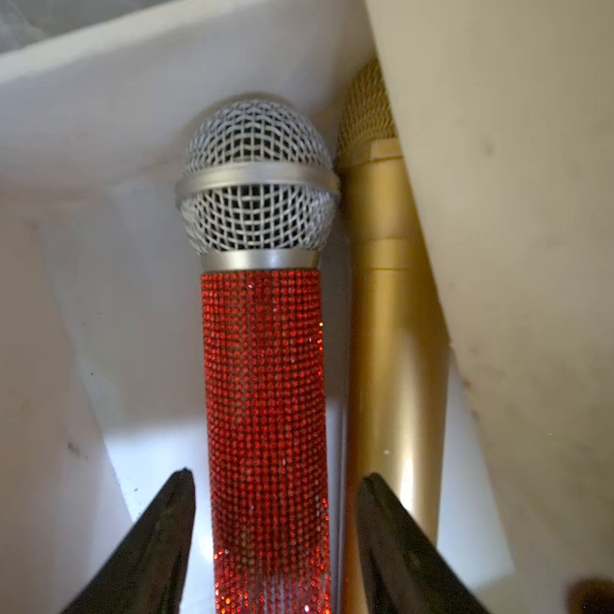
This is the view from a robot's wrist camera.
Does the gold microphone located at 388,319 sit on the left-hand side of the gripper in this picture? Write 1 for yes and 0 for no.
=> 0
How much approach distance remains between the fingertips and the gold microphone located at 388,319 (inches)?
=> 1.2 in
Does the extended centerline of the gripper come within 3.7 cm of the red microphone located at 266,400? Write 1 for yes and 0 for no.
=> 1
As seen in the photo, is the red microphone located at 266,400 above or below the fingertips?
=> above
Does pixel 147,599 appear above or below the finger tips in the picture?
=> below
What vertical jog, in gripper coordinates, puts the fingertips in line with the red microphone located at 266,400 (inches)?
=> 0.9 in up
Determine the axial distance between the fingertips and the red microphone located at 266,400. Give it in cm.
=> 0.8 cm
